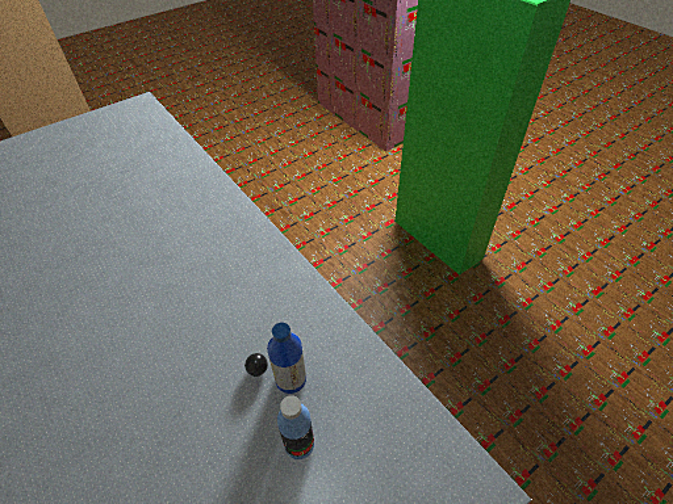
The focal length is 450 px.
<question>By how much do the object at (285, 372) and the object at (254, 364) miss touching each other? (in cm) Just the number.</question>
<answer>1.6</answer>
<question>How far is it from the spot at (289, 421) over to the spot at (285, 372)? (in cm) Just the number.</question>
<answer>11.8</answer>
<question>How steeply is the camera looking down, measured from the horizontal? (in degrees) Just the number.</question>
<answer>48</answer>
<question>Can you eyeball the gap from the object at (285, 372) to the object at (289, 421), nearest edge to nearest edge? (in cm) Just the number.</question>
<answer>6.7</answer>
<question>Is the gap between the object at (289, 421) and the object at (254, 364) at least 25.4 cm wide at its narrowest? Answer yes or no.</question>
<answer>No.</answer>
